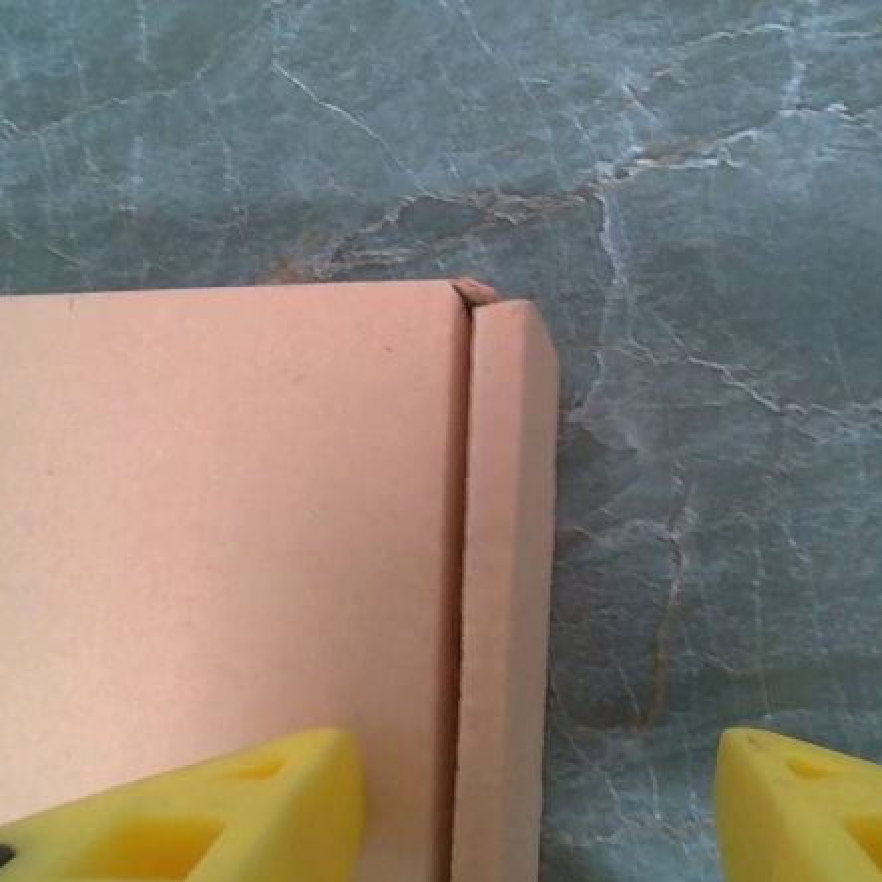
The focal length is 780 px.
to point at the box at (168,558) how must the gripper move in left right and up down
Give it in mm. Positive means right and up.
-49, 17

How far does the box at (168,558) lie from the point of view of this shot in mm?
102

